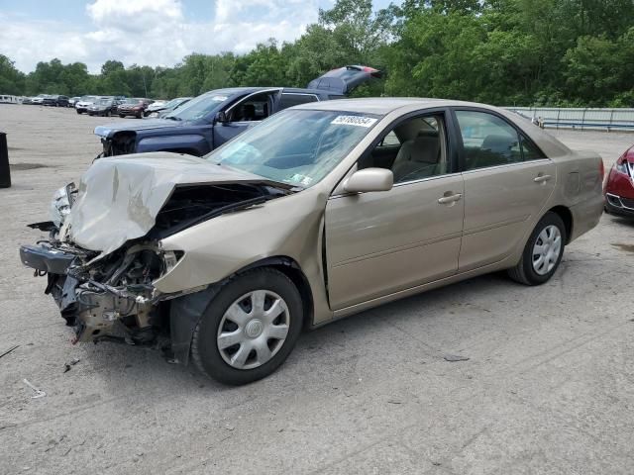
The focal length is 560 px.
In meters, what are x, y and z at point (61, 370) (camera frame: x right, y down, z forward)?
(-1.57, 0.82, 3.46)

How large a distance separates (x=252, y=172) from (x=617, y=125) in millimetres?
32049

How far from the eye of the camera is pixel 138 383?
3342mm

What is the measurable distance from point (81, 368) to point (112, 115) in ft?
153

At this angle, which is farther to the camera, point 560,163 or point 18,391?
point 560,163

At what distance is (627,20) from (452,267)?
50.5 metres

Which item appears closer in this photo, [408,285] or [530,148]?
[408,285]

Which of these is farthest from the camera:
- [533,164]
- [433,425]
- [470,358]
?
[533,164]

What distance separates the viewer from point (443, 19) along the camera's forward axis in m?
50.4

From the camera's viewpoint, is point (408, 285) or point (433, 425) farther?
point (408, 285)

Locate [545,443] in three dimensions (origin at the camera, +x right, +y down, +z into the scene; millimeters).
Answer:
(1144, 1035, 2816)

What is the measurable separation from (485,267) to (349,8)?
7805cm

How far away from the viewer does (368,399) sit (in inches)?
126

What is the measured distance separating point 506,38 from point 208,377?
164 feet

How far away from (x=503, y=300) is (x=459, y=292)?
1.26 ft

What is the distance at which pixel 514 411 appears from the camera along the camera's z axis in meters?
3.10

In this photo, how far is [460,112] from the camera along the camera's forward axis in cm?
439

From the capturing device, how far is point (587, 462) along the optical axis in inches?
105

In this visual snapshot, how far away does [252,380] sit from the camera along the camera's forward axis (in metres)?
3.33

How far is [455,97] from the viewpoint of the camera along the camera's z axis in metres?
48.6

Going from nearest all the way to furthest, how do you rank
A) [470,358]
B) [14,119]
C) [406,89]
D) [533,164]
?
[470,358], [533,164], [14,119], [406,89]

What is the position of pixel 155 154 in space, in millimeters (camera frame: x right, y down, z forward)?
(-1222, -624, 4242)

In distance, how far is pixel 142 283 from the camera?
3.07 meters
